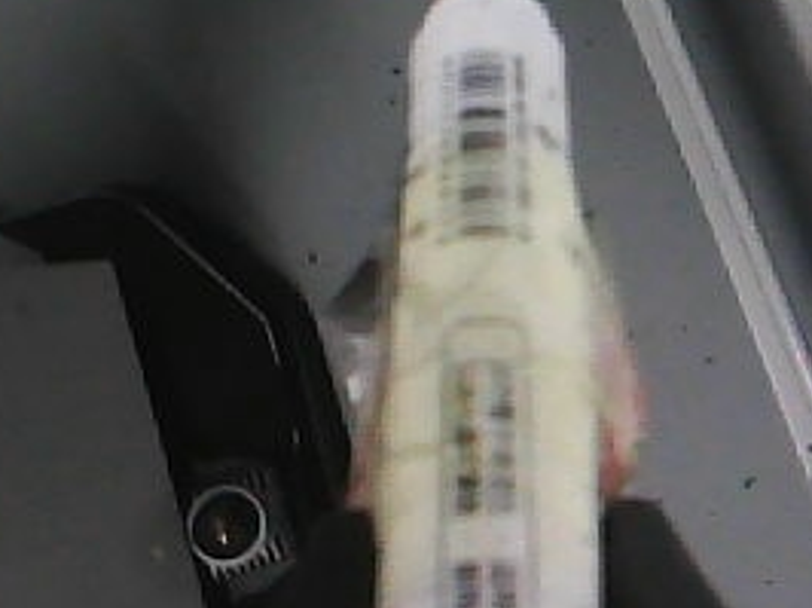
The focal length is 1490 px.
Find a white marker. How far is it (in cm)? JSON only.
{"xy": [483, 218], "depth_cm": 11.7}
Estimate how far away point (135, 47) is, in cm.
118.5
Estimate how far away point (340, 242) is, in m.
1.15
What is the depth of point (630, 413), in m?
0.12
